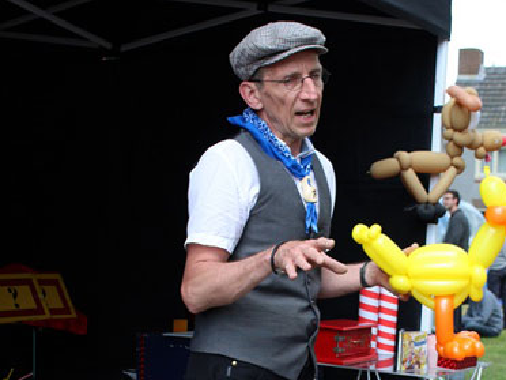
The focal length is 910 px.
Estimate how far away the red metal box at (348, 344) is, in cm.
391.4
